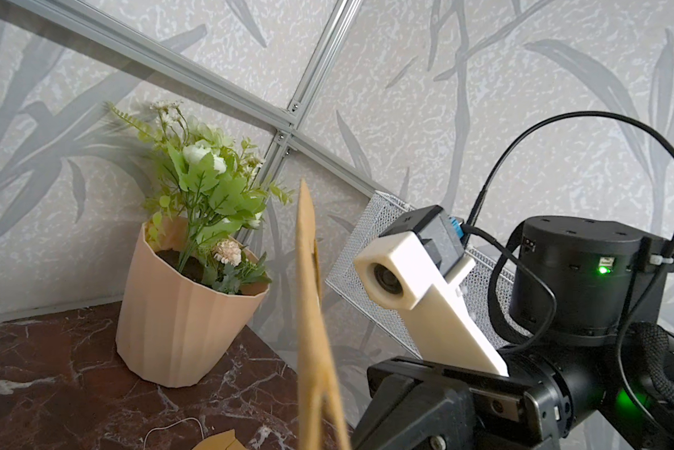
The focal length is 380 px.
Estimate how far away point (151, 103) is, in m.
0.57
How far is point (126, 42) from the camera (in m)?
0.45
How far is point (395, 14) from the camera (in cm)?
73.3
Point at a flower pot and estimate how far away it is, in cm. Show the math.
Position in the image: (179, 324)
Edge pixels: (124, 292), (230, 343)
Size in the image = sqrt((230 - 124)^2 + (343 - 292)^2) = 118 px
Real size ≈ 16.1 cm
Distance from the camera = focal length * real size / size in the image = 380 * 16.1 / 118 = 51.8 cm
